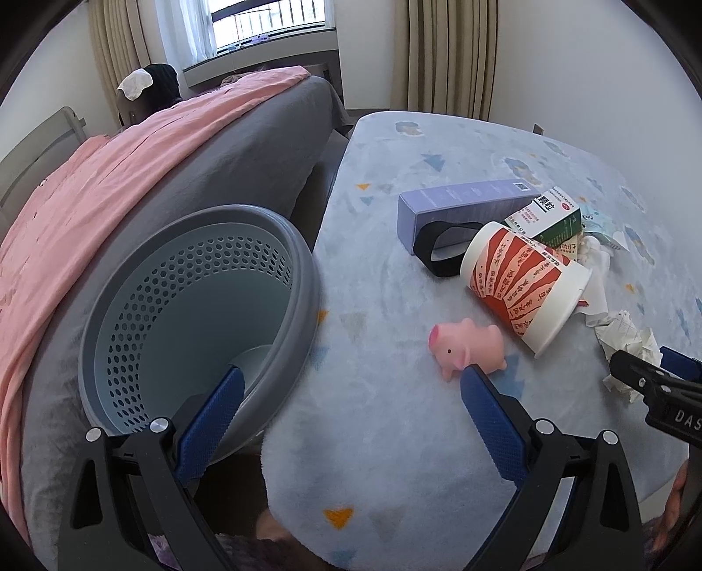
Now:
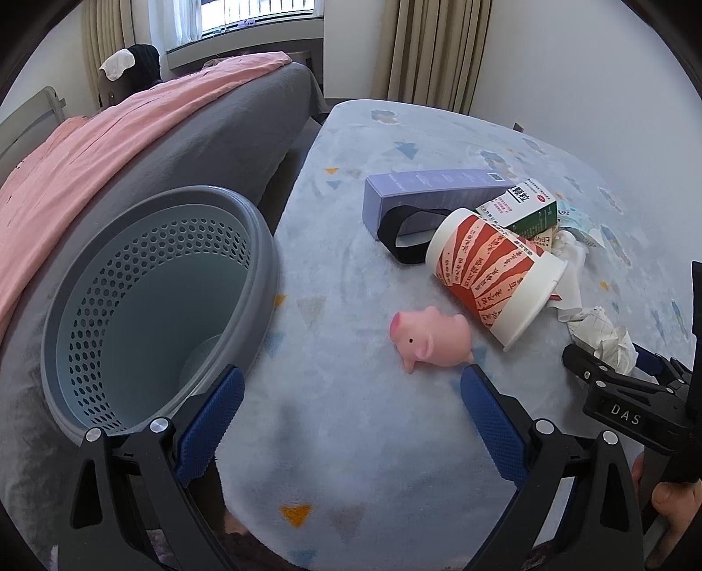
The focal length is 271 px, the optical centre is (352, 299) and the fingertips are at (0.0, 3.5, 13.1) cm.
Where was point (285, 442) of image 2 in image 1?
[331, 449]
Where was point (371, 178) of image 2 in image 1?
[404, 194]
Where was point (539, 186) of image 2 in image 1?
[563, 194]
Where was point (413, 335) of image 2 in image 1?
[451, 346]
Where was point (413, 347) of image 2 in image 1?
[452, 357]
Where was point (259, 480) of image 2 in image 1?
[304, 485]
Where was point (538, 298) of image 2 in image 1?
[566, 306]
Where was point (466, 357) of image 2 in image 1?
[500, 365]
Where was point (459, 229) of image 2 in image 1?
[490, 243]
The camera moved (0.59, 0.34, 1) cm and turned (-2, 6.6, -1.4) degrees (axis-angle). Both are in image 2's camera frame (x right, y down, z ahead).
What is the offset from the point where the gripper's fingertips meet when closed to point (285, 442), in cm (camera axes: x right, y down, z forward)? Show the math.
In image 1: (331, 449)
Lens distortion: too large to triangulate
Estimated depth ≈ 13.0 cm
Right of the camera ≈ -3.7 cm
Down from the camera ≈ 7.8 cm
Offset = (right, down, depth) - fingertips = (-3.7, 7.8, 13.0) - (0.0, 3.5, 13.1) = (-3.7, 4.3, -0.1) cm
Between the fingers? no
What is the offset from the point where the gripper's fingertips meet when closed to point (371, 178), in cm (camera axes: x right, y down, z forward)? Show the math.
In image 1: (404, 194)
Lens distortion: small
With the camera's turn undone = (404, 194) rotated by (2, -6.6, 1.4) degrees = (375, 186)
Shift in y = 186 - 178 = 8 px, too small to triangulate
Estimated depth ≈ 19.4 cm
Right of the camera ≈ 1.5 cm
Down from the camera ≈ -9.4 cm
Offset = (right, down, depth) - fingertips = (1.5, -9.4, 19.4) - (0.0, 3.5, 13.1) = (1.5, -12.9, 6.3) cm
Between the fingers? no
